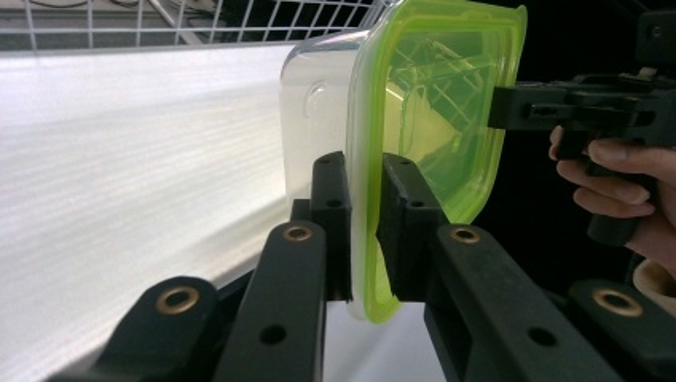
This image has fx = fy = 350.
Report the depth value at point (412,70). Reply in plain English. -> 181 mm, roughly.
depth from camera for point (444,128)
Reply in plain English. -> The depth is 204 mm.
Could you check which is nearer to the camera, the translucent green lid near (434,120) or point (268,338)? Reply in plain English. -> I'd say point (268,338).
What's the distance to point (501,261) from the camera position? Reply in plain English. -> I'd estimate 67 mm.
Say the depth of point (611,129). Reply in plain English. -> It's 191 mm away.
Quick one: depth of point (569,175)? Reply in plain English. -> Point (569,175) sits about 244 mm away.
